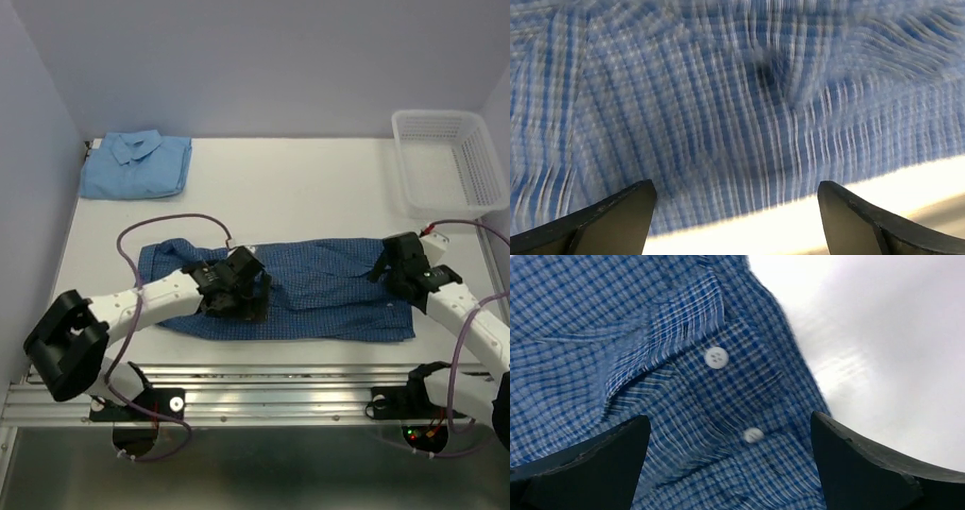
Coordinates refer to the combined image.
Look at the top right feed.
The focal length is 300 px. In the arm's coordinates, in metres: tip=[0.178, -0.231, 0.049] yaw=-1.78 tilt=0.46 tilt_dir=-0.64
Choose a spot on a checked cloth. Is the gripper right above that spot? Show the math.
Checked cloth: at (729, 94)
Where the gripper would land: (726, 156)
Gap right in the image ≈ 0.003 m
Gap up in the image ≈ 0.039 m
Image right, in the arm's axes = (cos(yaw), sin(yaw)) = (cos(-1.78), sin(-1.78)) = (-0.208, -0.978)
Image up, in the arm's axes = (-sin(yaw), cos(yaw)) = (0.978, -0.208)
Move = gap right · image right + gap up · image up = 0.003 · (-0.208, -0.978) + 0.039 · (0.978, -0.208) = (0.038, -0.011) m
Target = tip + move = (0.178, -0.231) + (0.038, -0.011) = (0.216, -0.242) m
Distance to move = √(0.038² + (-0.011)²) = 0.040 m
Lined up (within 0.02 m)? 0.040 ≥ 0.02, so no
